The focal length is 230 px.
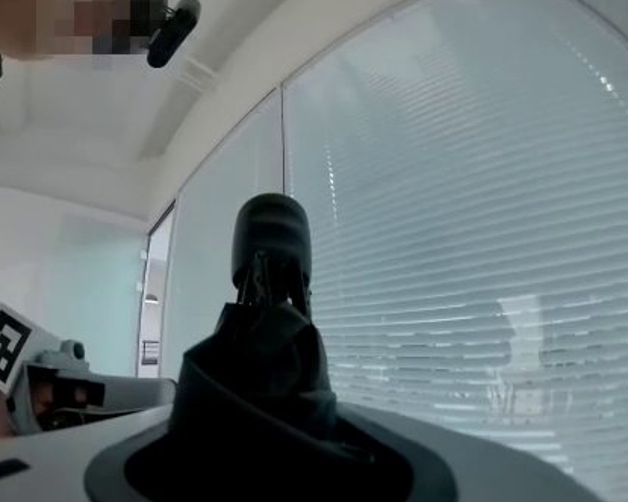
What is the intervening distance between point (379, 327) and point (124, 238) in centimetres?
261.5

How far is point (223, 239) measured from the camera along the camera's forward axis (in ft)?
3.194

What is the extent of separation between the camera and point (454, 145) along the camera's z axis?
46.4cm

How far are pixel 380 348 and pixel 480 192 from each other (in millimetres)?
377

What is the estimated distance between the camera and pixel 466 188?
1.419ft

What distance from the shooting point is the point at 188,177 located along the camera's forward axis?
1501mm

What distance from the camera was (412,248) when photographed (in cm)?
47.6

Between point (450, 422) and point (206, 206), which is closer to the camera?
point (450, 422)

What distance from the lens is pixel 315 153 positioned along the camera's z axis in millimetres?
735

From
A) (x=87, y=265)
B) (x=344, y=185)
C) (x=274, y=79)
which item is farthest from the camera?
(x=87, y=265)

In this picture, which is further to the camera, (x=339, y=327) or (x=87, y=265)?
(x=87, y=265)

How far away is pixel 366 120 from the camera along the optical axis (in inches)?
24.99

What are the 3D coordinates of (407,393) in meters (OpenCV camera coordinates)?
(0.198, 0.278, 0.392)

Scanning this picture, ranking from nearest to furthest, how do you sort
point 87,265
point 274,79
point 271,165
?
point 271,165
point 274,79
point 87,265

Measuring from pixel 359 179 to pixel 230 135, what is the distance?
37.47 inches

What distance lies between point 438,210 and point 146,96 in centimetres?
265.2

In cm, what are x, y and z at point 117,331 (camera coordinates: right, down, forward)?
(-190.8, 72.5, 164.2)

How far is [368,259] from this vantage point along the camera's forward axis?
534 mm

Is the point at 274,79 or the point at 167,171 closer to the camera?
the point at 274,79

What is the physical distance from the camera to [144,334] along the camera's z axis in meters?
1.792

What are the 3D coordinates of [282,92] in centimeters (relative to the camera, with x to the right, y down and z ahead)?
(-12.6, -73.1, 97.0)

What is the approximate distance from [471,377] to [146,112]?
3004mm

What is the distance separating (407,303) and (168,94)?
103.05 inches
